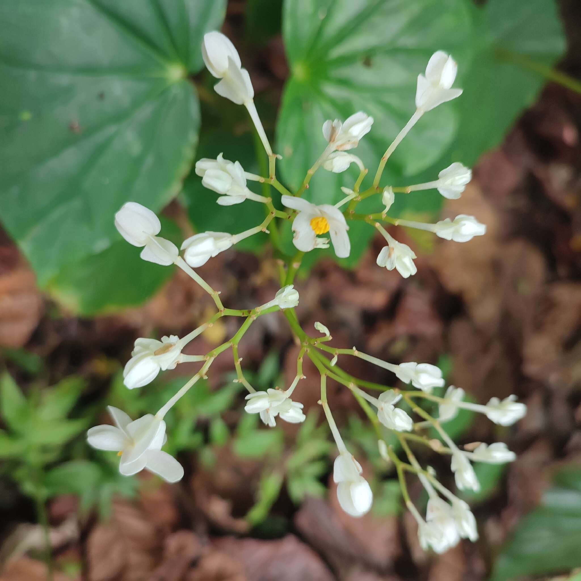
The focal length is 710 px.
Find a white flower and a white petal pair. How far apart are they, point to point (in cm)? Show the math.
White flower: at (137, 445), depth ~ 14.2 cm
White petal pair: at (318, 225), depth ~ 13.8 cm
Gap in the image plane ~ 5.7 cm
Depth gap = 14.2 - 13.8 = 0.4 cm
Straight-line distance = sqrt(gap in the image plane**2 + depth gap**2) = sqrt(5.7**2 + 0.4**2) = 5.7 cm
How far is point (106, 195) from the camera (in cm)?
19.4
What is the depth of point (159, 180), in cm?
19.5
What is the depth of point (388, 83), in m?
0.200
